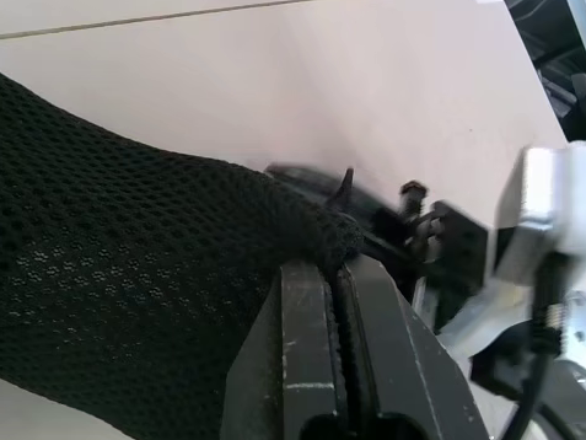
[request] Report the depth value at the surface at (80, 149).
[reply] I'd estimate 0.136 m.
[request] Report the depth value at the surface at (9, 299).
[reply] I'd estimate 0.118 m.
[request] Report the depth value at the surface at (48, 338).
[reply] I'd estimate 0.119 m.
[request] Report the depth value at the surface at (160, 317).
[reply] I'd estimate 0.110 m.
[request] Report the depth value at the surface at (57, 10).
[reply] I'd estimate 0.185 m.
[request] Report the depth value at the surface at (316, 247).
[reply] I'd estimate 0.090 m.
